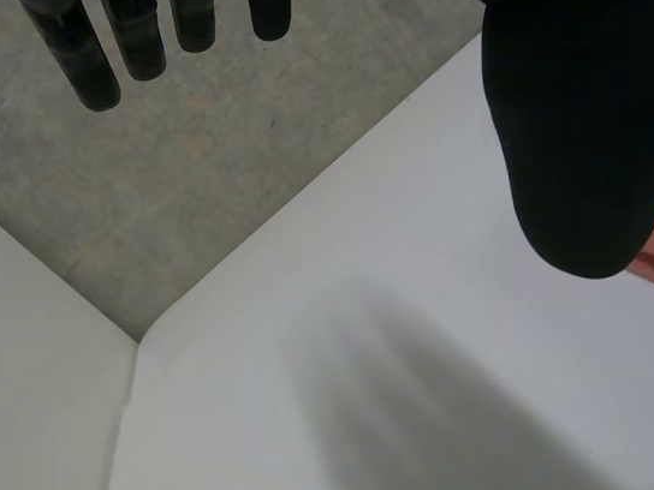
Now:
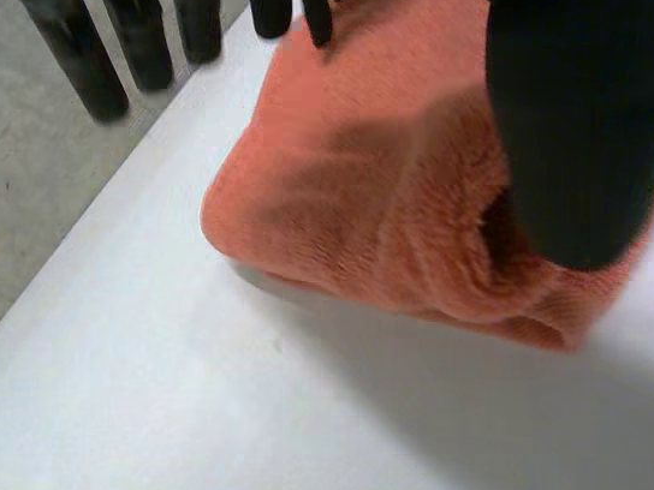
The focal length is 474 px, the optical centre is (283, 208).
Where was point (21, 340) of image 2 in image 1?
[272, 264]
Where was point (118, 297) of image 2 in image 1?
[416, 233]
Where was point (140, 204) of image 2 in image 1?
[421, 156]
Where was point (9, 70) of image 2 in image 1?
[301, 15]
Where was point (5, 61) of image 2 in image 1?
[300, 6]
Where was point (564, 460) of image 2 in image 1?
out of view
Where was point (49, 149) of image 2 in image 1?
[316, 97]
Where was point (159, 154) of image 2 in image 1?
[435, 114]
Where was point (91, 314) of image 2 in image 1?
[377, 246]
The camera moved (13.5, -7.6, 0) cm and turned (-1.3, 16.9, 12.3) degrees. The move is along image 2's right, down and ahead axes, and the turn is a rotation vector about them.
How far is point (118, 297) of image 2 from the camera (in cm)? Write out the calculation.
In image 1: (416, 233)
Lens distortion: small
Without the rotation = (416, 233) rotated by (1.3, -16.9, -12.3) degrees = (275, 208)
Disparity in x = 275 − 118 = 157 px
Pixels from centre = 275 − 283 = -8 px
Depth = (focal length × move right − pixels from centre × move ahead) / disparity = (474 × 13.5 − (-8) × 0) / 157 = (6399 − 0) / 157 = 6399 / 157 = 40.8 cm
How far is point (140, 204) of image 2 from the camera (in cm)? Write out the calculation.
In image 1: (421, 156)
Lens distortion: small
Without the rotation = (421, 156) rotated by (1.3, -16.9, -12.3) degrees = (264, 135)
Disparity in x = 264 − 140 = 124 px
Pixels from centre = 264 − 283 = -19 px
Depth = (focal length × move right − pixels from centre × move ahead) / disparity = (474 × 13.5 − (-19) × 0) / 124 = (6399 − 0) / 124 = 6399 / 124 = 51.6 cm
